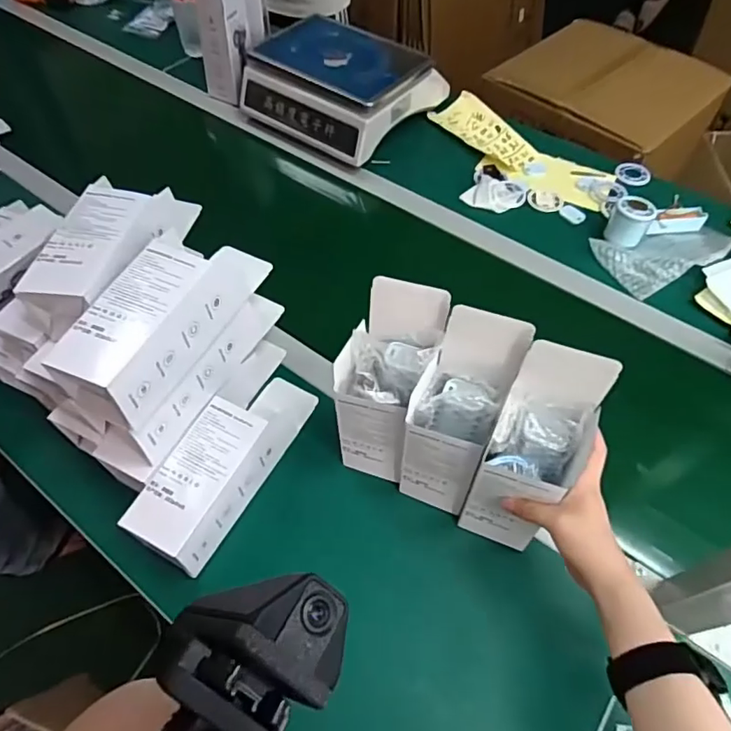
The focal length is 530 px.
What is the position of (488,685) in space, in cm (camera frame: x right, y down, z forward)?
(12.0, 31.2, 51.9)

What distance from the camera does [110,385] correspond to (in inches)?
16.95

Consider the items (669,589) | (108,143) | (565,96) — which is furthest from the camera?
(108,143)

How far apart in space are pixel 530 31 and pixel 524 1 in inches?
5.46

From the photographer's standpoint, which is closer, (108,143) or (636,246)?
(636,246)

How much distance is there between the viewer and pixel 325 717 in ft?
1.681

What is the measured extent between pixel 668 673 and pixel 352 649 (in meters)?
0.291

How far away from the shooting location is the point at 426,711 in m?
0.514

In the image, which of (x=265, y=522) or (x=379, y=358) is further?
(x=265, y=522)

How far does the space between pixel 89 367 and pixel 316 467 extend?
10.61 inches

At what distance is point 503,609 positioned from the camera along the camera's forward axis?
54.6 cm

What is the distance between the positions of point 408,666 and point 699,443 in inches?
21.82

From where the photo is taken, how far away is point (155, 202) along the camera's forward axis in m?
0.578

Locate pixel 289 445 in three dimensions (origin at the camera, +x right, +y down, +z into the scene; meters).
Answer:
(-0.091, 0.095, 0.626)

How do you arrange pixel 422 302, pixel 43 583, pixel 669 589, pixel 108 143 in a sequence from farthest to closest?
pixel 108 143
pixel 43 583
pixel 669 589
pixel 422 302

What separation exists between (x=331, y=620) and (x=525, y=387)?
347 mm

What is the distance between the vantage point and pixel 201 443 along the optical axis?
0.557 metres

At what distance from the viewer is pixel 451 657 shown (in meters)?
0.533

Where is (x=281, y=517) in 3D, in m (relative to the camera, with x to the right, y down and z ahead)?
(-0.093, 0.168, 0.585)

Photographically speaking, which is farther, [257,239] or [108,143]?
[108,143]

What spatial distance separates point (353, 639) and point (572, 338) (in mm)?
619

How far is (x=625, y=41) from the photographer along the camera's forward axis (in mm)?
1075

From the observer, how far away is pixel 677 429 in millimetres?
818
